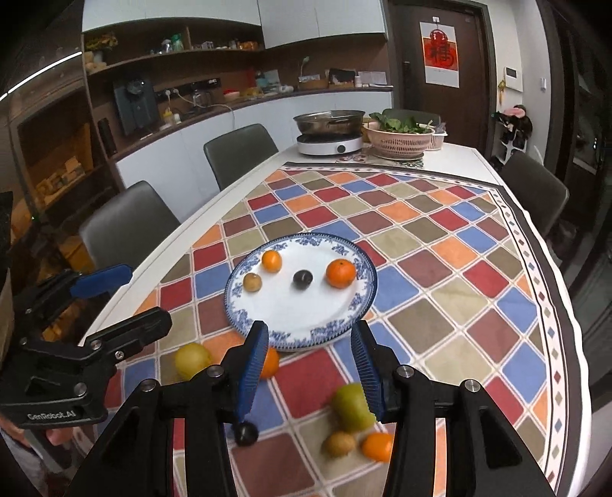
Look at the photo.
### Find the distance between point (230, 198) and the camera. (in meters)
0.614 m.

### Let me know the depth of point (283, 67). (in meters)
1.667 m.

### How far from the camera would you say point (147, 270) is in meters?
0.427 m.

### I'd like to know the distance between point (117, 307) and point (387, 305). (in meters)
0.493 m.

### Which one's further back, point (443, 107) or point (362, 354)?
Point (443, 107).

### Estimate the distance that separates point (443, 107) and point (230, 198). (in meters)
2.172 m.

### So how far away from us is point (117, 307) in this picture in meters?
0.354 m.

### Give me the range from the camera to point (387, 305). (in meters)
0.294 m.

